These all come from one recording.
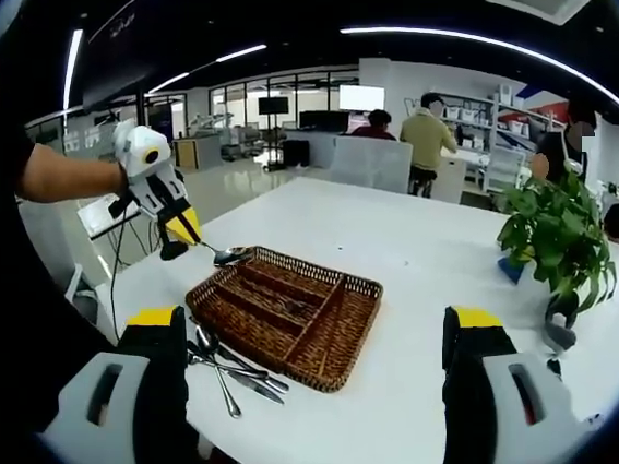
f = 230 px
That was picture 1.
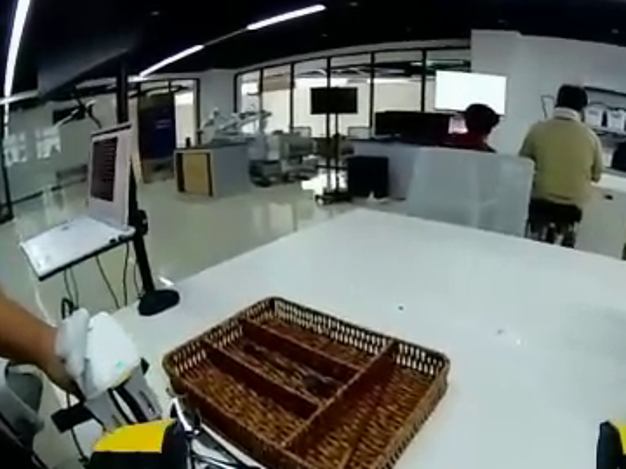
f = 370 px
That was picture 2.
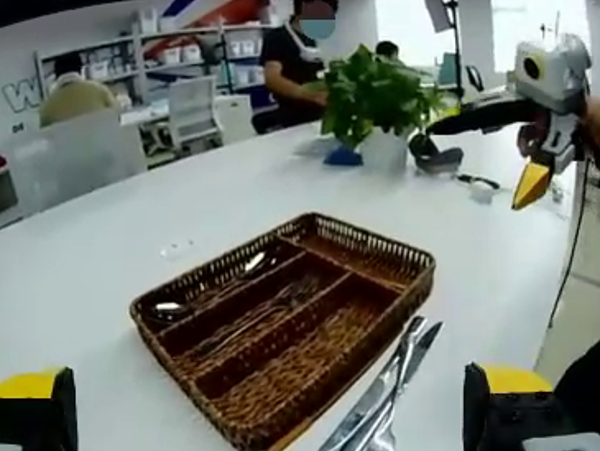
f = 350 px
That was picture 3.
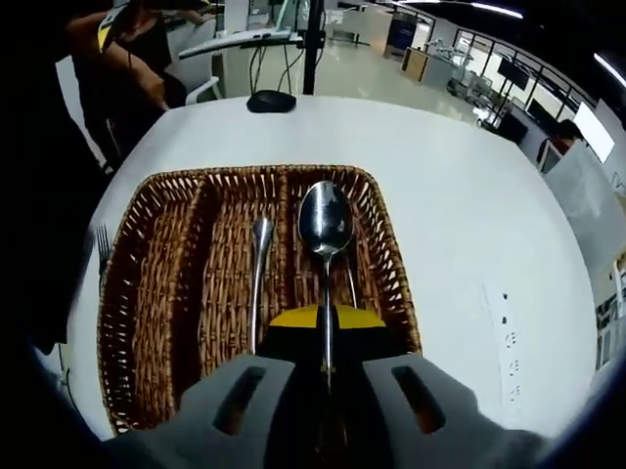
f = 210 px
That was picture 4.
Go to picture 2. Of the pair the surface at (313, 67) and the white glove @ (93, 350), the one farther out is the surface at (313, 67).
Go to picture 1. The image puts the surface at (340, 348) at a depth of 38.9 cm.
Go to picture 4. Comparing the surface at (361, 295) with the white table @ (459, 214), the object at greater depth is the white table @ (459, 214).
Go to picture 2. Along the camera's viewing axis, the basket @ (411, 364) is 51.3 cm out.
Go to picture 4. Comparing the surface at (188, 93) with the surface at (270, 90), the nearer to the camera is the surface at (270, 90).
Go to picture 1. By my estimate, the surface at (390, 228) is 80.2 cm from the camera.
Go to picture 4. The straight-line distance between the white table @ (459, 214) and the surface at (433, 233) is 6.6 cm.
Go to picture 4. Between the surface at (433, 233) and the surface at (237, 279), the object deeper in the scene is the surface at (433, 233).
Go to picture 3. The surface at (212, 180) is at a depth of 97.6 cm.
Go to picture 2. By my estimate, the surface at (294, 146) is 595.7 cm from the camera.
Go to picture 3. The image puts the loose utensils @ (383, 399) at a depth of 32.3 cm.
